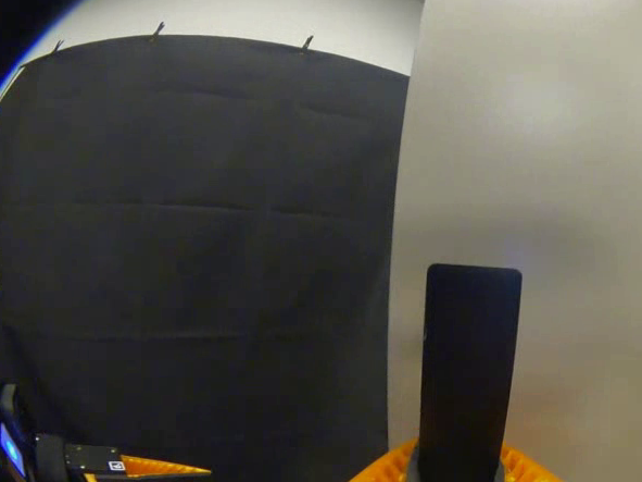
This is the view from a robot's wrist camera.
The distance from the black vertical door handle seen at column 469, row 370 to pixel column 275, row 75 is 103.9 cm.
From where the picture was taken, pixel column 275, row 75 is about 92.4 cm away.
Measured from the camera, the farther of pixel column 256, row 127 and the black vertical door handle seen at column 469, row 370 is pixel column 256, row 127.
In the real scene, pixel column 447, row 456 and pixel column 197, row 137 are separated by 93.9 cm, point to point.
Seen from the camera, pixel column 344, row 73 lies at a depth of 99.9 cm.
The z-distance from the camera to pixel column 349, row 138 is 100.6 cm.
